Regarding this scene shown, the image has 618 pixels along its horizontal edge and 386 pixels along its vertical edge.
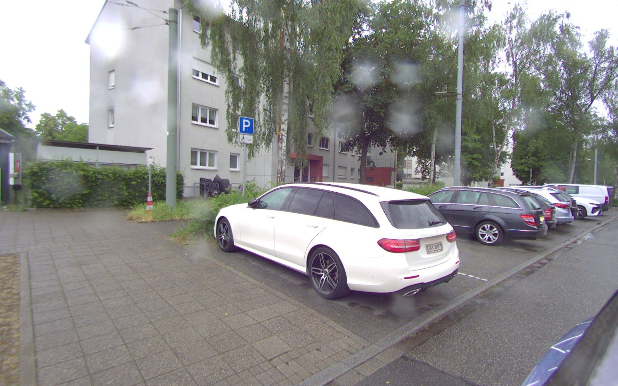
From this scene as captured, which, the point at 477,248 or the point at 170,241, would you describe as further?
the point at 477,248

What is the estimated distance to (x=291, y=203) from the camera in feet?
16.5

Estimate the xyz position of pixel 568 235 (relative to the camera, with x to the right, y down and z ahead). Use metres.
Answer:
(8.63, 1.45, 10.44)

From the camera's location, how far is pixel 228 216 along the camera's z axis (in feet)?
20.7

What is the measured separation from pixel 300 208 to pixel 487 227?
6.21 m

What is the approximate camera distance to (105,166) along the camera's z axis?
1238 cm

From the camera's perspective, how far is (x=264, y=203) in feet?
18.5

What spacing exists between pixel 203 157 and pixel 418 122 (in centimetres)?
1536

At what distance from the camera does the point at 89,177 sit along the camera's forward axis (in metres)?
11.5

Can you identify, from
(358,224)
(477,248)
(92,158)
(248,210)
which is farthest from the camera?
(92,158)

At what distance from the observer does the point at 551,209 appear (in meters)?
9.82

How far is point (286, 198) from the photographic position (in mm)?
5131

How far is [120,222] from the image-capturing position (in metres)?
8.91

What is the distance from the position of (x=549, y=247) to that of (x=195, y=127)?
17.9 metres

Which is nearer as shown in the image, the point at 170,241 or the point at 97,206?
the point at 170,241

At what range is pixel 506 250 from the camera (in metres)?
7.56

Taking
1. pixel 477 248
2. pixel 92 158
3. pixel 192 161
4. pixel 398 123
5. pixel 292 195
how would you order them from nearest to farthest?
pixel 292 195 < pixel 477 248 < pixel 92 158 < pixel 192 161 < pixel 398 123

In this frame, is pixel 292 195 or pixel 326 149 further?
pixel 326 149

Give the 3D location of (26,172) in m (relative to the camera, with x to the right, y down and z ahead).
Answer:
(-9.08, -0.52, 10.40)

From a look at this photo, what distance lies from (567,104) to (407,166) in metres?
34.4

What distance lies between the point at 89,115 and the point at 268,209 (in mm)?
25141

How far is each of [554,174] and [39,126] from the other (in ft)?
325

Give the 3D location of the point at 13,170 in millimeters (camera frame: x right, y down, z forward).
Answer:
(-9706, -619, 10654)
